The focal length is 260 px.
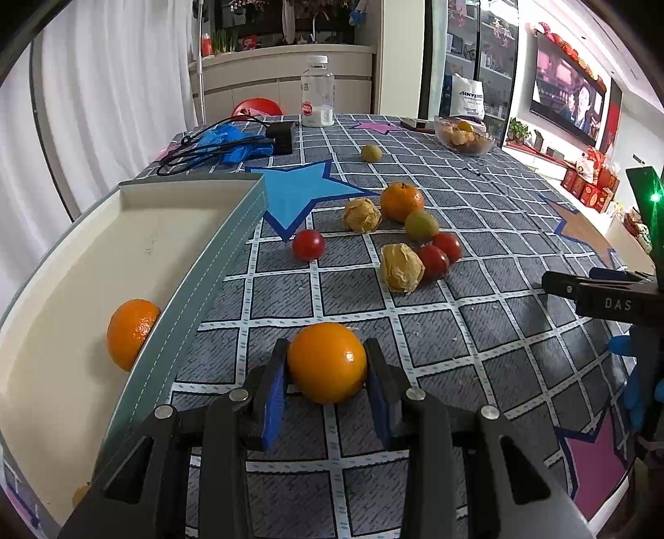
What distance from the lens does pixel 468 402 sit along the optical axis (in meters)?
0.104

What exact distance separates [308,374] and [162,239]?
0.597ft

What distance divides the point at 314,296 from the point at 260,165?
0.760 ft

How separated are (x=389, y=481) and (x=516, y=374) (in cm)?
9.4

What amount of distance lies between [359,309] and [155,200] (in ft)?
0.830

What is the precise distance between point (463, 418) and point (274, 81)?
1659mm

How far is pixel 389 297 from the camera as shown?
15.2 centimetres

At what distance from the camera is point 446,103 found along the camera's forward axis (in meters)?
1.257

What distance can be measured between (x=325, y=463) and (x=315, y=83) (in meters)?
0.549

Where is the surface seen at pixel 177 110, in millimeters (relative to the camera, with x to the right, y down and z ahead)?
(-844, -977, 1013)

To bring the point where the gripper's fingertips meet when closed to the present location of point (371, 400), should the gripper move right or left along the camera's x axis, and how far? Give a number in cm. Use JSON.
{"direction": "right", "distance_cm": 1.8}

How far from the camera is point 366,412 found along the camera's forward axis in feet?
0.346

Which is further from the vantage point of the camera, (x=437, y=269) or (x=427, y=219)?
(x=427, y=219)

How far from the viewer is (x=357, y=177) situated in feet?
0.877

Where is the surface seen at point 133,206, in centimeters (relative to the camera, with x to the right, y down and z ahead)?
(-23.6, -9.4, 23.6)

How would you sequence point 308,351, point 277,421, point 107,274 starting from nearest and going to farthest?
point 277,421, point 308,351, point 107,274

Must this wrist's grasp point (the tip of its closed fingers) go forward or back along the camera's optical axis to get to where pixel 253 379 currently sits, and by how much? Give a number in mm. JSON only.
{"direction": "back", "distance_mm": 40}

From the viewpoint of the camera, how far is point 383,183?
0.850 ft

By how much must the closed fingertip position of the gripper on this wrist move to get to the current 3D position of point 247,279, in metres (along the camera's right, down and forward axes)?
(-0.051, -0.037, 0.031)

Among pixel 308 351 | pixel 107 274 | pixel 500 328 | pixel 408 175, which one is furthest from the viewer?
pixel 408 175

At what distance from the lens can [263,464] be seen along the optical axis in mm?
88

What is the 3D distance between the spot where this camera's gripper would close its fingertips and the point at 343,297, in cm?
3.5

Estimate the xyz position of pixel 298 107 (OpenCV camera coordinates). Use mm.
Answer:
(-168, -1065, 1269)

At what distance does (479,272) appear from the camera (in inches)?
6.53

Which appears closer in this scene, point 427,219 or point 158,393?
point 158,393

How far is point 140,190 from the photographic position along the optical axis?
227 mm

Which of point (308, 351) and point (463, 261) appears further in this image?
point (463, 261)
